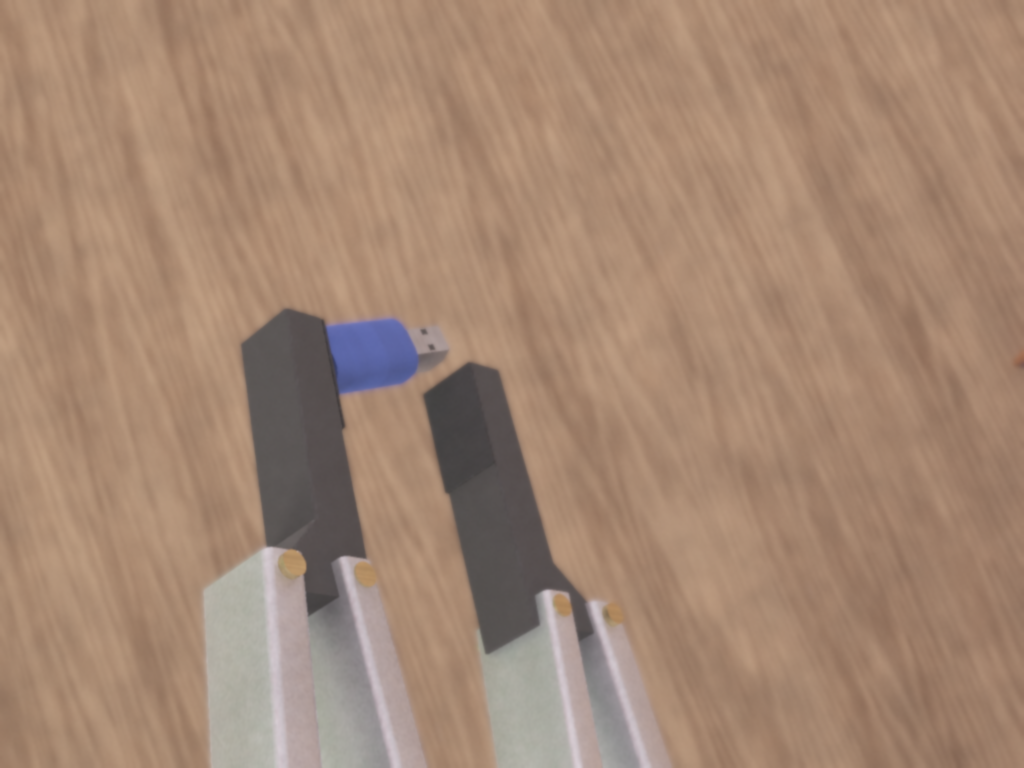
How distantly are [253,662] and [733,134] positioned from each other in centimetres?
155.7

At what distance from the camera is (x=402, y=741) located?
0.260 m

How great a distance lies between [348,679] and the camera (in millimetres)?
267

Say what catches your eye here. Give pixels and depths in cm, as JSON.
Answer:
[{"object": "plug", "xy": [383, 353], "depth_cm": 31.4}]

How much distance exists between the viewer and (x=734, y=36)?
1794 millimetres

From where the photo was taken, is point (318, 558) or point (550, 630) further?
point (550, 630)

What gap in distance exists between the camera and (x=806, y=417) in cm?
165.6

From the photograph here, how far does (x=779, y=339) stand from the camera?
5.519 feet

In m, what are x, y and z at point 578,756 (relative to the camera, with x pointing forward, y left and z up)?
(0.289, -0.012, -0.065)

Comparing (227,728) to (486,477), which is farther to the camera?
(486,477)

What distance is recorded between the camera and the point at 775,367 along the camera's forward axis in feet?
5.487

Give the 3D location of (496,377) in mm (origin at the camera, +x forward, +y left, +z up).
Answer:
(333, 3, 1)

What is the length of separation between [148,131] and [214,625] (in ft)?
5.109

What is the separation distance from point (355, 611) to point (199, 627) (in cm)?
136.1

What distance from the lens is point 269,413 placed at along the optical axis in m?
0.292

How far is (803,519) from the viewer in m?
1.622

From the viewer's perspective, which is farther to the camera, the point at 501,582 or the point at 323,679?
the point at 501,582

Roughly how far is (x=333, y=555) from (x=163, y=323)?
1451 millimetres
